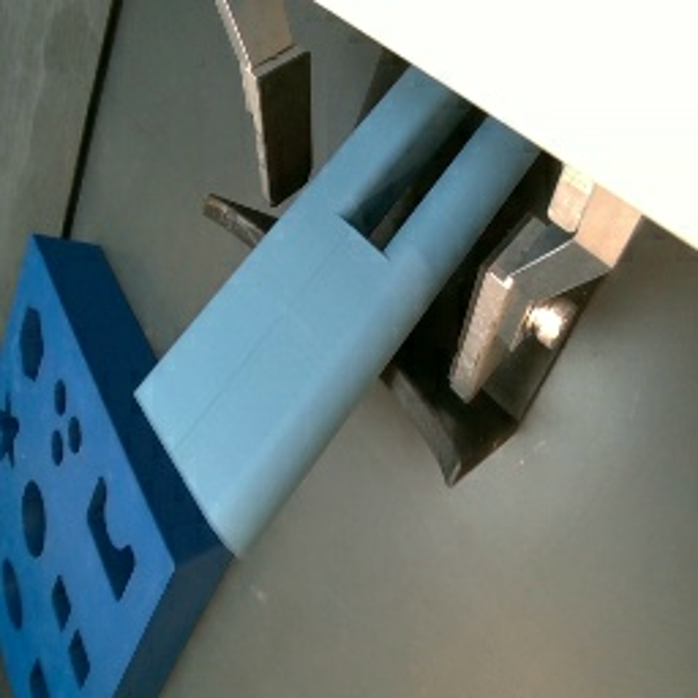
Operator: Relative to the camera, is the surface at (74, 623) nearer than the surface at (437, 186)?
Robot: nope
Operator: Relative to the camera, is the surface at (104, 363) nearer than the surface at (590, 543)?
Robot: nope
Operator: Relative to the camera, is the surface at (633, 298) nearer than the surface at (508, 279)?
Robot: nope
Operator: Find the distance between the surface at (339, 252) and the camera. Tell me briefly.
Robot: The depth of the surface at (339, 252) is 134 mm.
